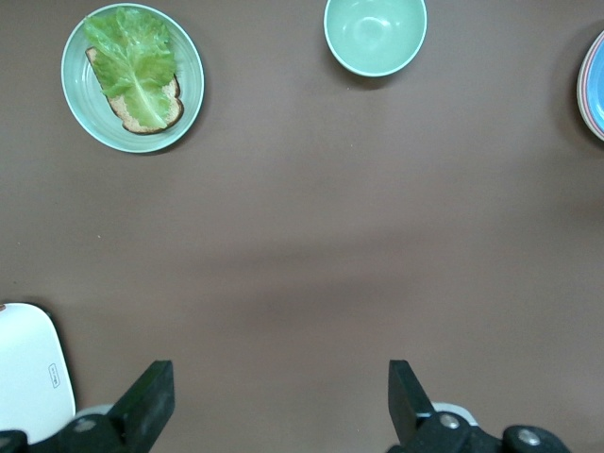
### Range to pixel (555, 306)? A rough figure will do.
60 centimetres.

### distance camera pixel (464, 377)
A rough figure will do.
62 centimetres.

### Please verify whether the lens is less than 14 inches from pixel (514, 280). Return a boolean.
False

